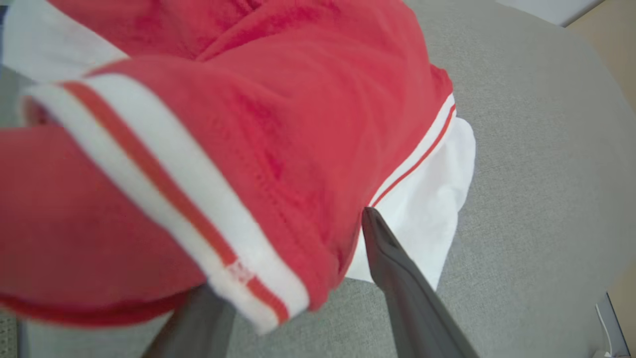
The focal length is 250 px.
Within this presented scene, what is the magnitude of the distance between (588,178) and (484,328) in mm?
212

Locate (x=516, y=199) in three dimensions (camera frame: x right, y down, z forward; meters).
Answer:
(0.167, 0.001, 0.198)

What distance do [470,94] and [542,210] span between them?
123mm

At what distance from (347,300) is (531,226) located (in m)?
0.17

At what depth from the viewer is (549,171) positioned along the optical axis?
0.22 meters

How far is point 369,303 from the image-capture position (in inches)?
5.37

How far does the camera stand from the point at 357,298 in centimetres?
13.5

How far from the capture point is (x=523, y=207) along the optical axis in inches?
7.73

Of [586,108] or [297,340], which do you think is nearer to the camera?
[297,340]

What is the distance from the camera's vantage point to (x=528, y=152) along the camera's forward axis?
22.0 centimetres

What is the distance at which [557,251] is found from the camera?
19.1 centimetres

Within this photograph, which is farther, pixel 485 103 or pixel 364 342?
pixel 485 103

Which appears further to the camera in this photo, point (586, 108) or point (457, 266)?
point (586, 108)

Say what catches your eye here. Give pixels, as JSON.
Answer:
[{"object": "clothing", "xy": [223, 149]}]

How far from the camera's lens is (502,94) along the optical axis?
0.24 meters

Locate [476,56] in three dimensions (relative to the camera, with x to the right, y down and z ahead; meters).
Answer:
(0.162, -0.145, 0.241)

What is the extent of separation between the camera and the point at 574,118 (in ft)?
0.84

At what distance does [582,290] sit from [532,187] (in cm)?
9.5
